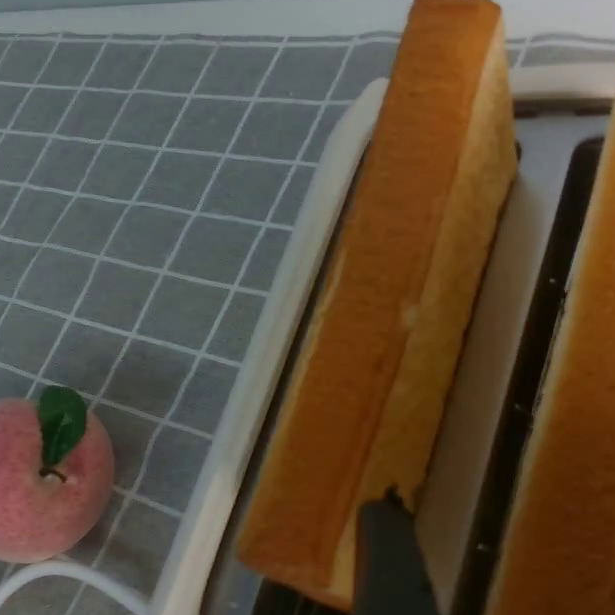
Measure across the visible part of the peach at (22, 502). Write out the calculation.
True span: about 6.4 cm
Edge pixels: (11, 561), (38, 418)
Span in the image = sqrt((38 - 11)^2 + (561 - 418)^2) = 146 px
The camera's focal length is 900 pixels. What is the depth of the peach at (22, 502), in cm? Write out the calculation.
Depth = focal length * true span / span in the image = 900 * 6.4 / 146 = 39.5 cm
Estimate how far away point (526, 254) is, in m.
0.209
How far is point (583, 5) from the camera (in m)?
0.442
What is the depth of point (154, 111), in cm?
57.4
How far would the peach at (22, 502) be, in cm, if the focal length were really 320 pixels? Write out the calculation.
Depth = focal length * true span / span in the image = 320 * 6.4 / 146 = 14.0 cm
